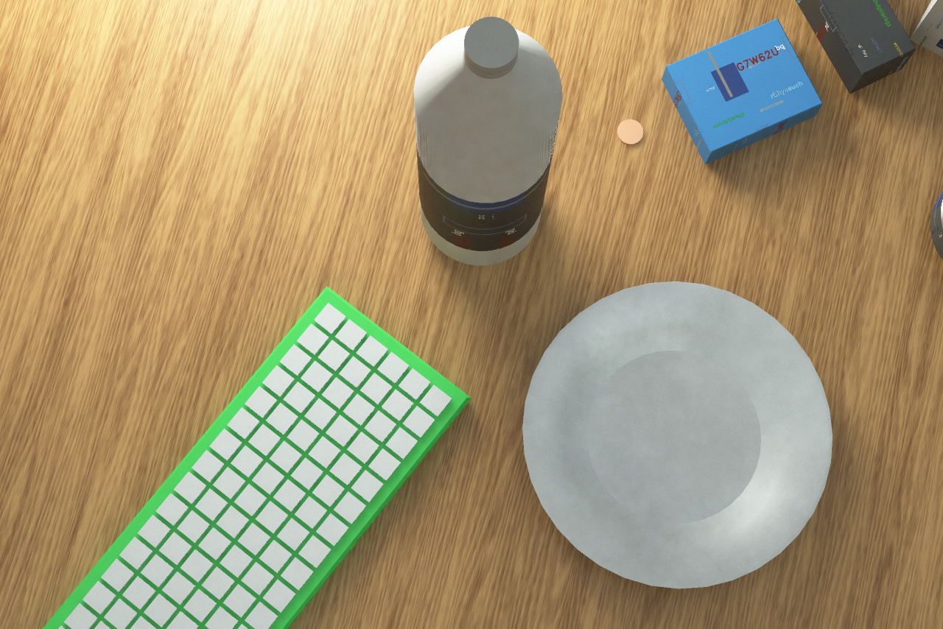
Prompt: What is the depth value of the coin seen at (630, 132)? Roughly is fine.
Response: The estimated depth of the coin seen at (630, 132) from the camera is 122 cm.

Prompt: What's the depth of the bottle seen at (485, 140) in this frame? Roughly is fine.
Response: In this image, the depth of the bottle seen at (485, 140) is roughly 95 cm.

Prompt: Depth-wise, which is further back, the spot at pixel (419, 158) or the spot at pixel (845, 76)?
Response: Of the spot at pixel (419, 158) and the spot at pixel (845, 76), the camera is farther from the spot at pixel (845, 76).

Prompt: how far apart the bottle seen at (485, 140) and the plate seen at (677, 434)
Roughly is fine.
Response: The distance of the bottle seen at (485, 140) from the plate seen at (677, 434) is about 31 cm.

